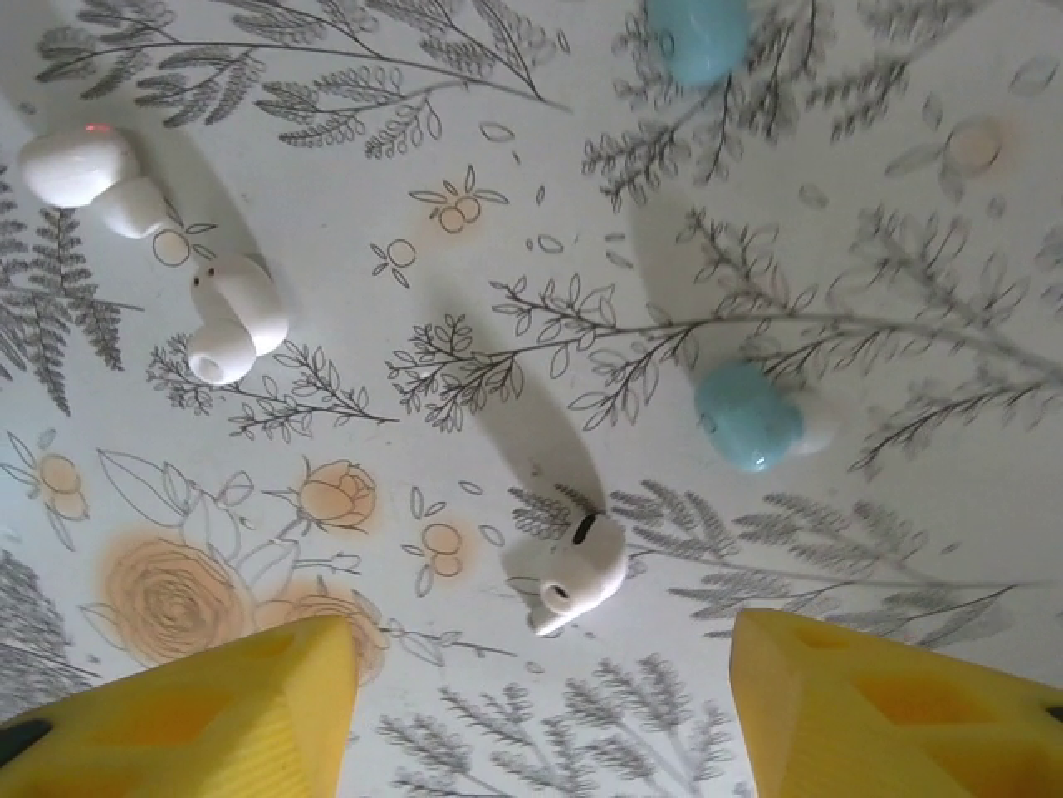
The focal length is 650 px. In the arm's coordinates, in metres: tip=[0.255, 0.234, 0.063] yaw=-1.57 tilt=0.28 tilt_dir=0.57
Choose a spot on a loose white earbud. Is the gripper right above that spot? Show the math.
Loose white earbud: at (575, 574)
Going straight down, the gripper lands at: (571, 534)
Error right in the picture ~ 0.002 m
Error up in the picture ~ -0.006 m
Picture right, in the arm's axes = (cos(yaw), sin(yaw)) = (cos(-1.57), sin(-1.57)) = (0.001, -1.000)
Picture up, in the arm's axes = (-sin(yaw), cos(yaw)) = (1.000, 0.001)
Move = error right * picture right + error up * picture up = 0.002 * (0.001, -1.000) + (-0.006) * (1.000, 0.001) = (-0.006, -0.002) m
Target = tip + move = (0.255, 0.234) + (-0.006, -0.002) = (0.249, 0.232) m
Length of the move = sqrt((-0.006)**2 + (-0.002)**2) = 0.006 m
Lined up (within 0.02 m)? 0.006 < 0.02, so yes
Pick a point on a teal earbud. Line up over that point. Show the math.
Teal earbud: at (748, 416)
Going straight down, the gripper lands at: (571, 534)
Error right in the picture ~ 0.033 m
Error up in the picture ~ 0.026 m
Picture right, in the arm's axes = (cos(yaw), sin(yaw)) = (cos(-1.57), sin(-1.57)) = (0.001, -1.000)
Picture up, in the arm's axes = (-sin(yaw), cos(yaw)) = (1.000, 0.001)
Move = error right * picture right + error up * picture up = 0.033 * (0.001, -1.000) + 0.026 * (1.000, 0.001) = (0.026, -0.033) m
Target = tip + move = (0.255, 0.234) + (0.026, -0.033) = (0.281, 0.201) m
Length of the move = sqrt(0.026**2 + (-0.033)**2) = 0.042 m
Lined up before the move (within 0.02 m)? 0.042 >= 0.02, so no
